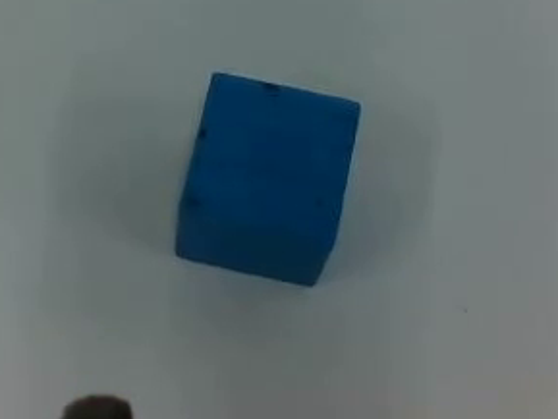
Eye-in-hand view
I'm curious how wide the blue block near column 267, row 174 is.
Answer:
approx. 50 millimetres
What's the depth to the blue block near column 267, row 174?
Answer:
approx. 369 millimetres
